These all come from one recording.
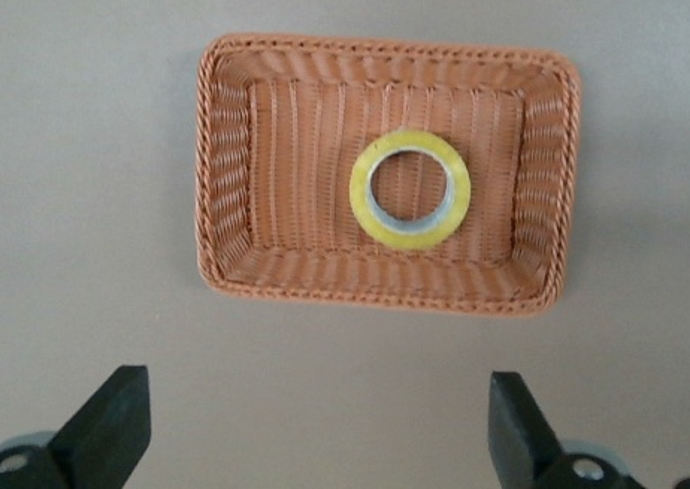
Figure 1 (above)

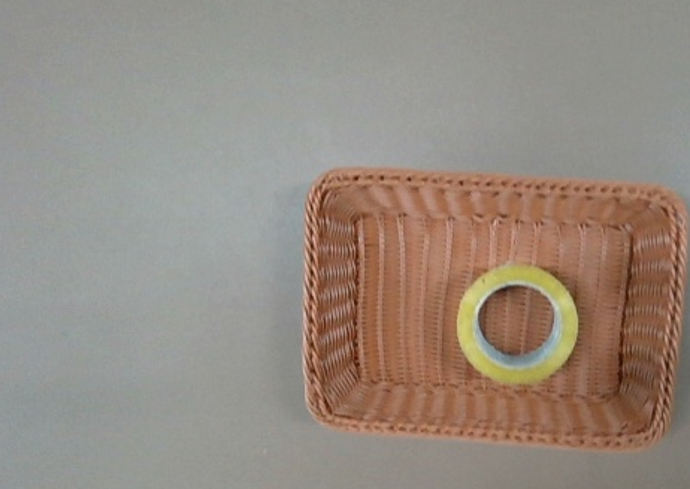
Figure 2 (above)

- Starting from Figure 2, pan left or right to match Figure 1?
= right
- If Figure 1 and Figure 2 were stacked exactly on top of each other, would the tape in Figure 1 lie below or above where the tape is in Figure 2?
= above
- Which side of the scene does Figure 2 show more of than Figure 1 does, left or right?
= left
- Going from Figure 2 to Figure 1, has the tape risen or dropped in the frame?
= risen
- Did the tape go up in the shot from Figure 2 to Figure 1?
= yes
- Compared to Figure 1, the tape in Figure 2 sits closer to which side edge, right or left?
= right
